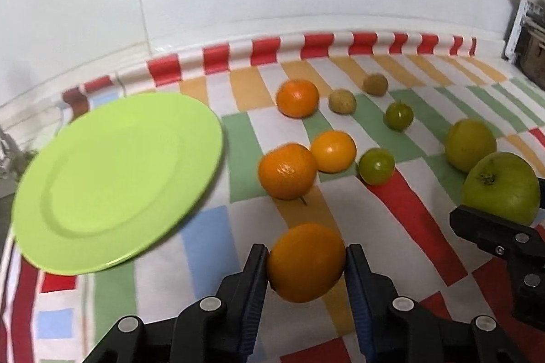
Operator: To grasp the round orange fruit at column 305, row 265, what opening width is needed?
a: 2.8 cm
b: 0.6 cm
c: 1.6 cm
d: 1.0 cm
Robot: a: 2.8 cm
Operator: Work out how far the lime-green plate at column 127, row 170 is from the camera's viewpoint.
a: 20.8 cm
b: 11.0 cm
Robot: a: 20.8 cm
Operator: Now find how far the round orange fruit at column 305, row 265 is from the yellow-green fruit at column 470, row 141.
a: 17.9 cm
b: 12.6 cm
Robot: a: 17.9 cm
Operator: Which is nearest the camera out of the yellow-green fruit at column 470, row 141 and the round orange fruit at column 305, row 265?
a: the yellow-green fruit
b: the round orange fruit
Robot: b: the round orange fruit
